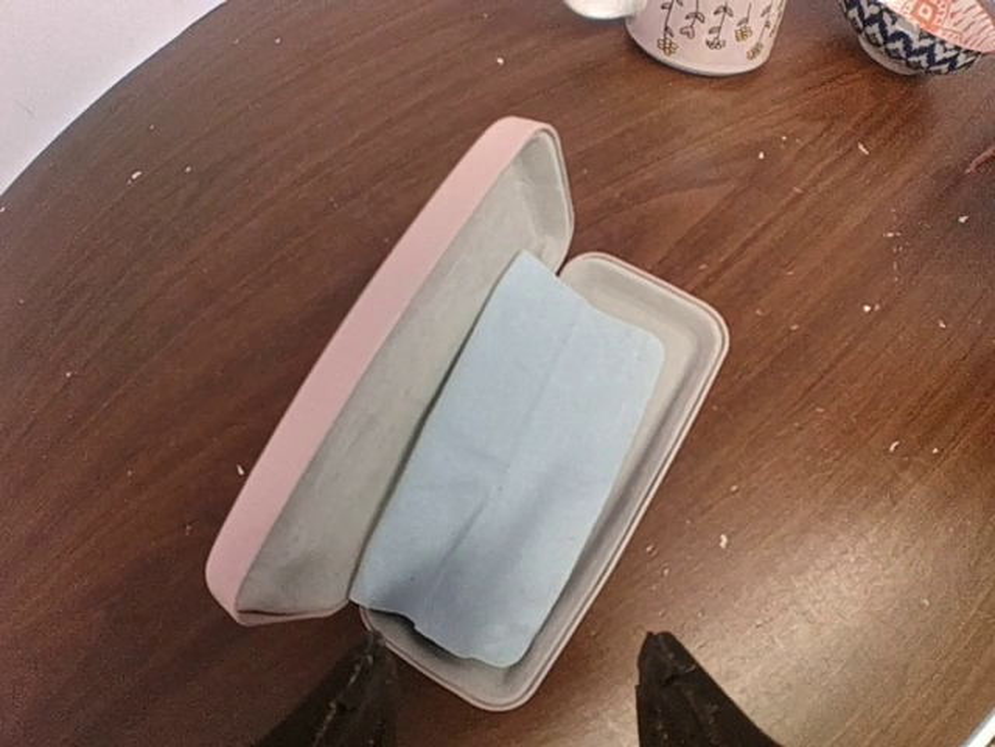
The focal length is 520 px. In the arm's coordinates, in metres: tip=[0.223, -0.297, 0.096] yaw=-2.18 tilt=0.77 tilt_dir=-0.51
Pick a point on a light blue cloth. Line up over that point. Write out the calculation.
Light blue cloth: at (482, 533)
Where the gripper would land: (537, 621)
Error right in the picture ≈ -0.019 m
Error up in the picture ≈ 0.031 m
Picture right, in the arm's axes = (cos(yaw), sin(yaw)) = (cos(-2.18), sin(-2.18)) = (-0.572, -0.820)
Picture up, in the arm's axes = (-sin(yaw), cos(yaw)) = (0.820, -0.572)
Move = error right × picture right + error up × picture up = -0.019 × (-0.572, -0.820) + 0.031 × (0.820, -0.572) = (0.036, -0.002) m
New position = tip + move = (0.223, -0.297) + (0.036, -0.002) = (0.259, -0.299) m
Distance to move = √(0.036² + (-0.002)²) = 0.036 m
Already lined up (within 0.02 m)? 0.036 ≥ 0.02, so no
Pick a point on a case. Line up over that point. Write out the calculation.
Case: at (319, 486)
Where the gripper would land: (537, 621)
Error right in the picture ≈ -0.051 m
Error up in the picture ≈ 0.036 m
Picture right, in the arm's axes = (cos(yaw), sin(yaw)) = (cos(-2.18), sin(-2.18)) = (-0.572, -0.820)
Picture up, in the arm's axes = (-sin(yaw), cos(yaw)) = (0.820, -0.572)
Move = error right × picture right + error up × picture up = -0.051 × (-0.572, -0.820) + 0.036 × (0.820, -0.572) = (0.059, 0.021) m
New position = tip + move = (0.223, -0.297) + (0.059, 0.021) = (0.282, -0.276) m
Distance to move = √(0.059² + 0.021²) = 0.063 m
Already lined up (within 0.02 m)? 0.063 ≥ 0.02, so no
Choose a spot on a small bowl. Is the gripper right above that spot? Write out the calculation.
Small bowl: at (890, 38)
Where the gripper would land: (537, 621)
Error right in the picture ≈ 0.211 m
Error up in the picture ≈ 0.276 m
Picture right, in the arm's axes = (cos(yaw), sin(yaw)) = (cos(-2.18), sin(-2.18)) = (-0.572, -0.820)
Picture up, in the arm's axes = (-sin(yaw), cos(yaw)) = (0.820, -0.572)
Move = error right × picture right + error up × picture up = 0.211 × (-0.572, -0.820) + 0.276 × (0.820, -0.572) = (0.106, -0.331) m
New position = tip + move = (0.223, -0.297) + (0.106, -0.331) = (0.329, -0.628) m
Distance to move = √(0.106² + (-0.331)²) = 0.348 m
Lined up (within 0.02 m)? 0.348 ≥ 0.02, so no
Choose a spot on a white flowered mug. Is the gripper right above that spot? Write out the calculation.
White flowered mug: at (706, 38)
Where the gripper would land: (537, 621)
Error right in the picture ≈ 0.090 m
Error up in the picture ≈ 0.255 m
Picture right, in the arm's axes = (cos(yaw), sin(yaw)) = (cos(-2.18), sin(-2.18)) = (-0.572, -0.820)
Picture up, in the arm's axes = (-sin(yaw), cos(yaw)) = (0.820, -0.572)
Move = error right × picture right + error up × picture up = 0.090 × (-0.572, -0.820) + 0.255 × (0.820, -0.572) = (0.158, -0.220) m
New position = tip + move = (0.223, -0.297) + (0.158, -0.220) = (0.381, -0.517) m
Distance to move = √(0.158² + (-0.220)²) = 0.271 m
Lined up (within 0.02 m)? 0.271 ≥ 0.02, so no
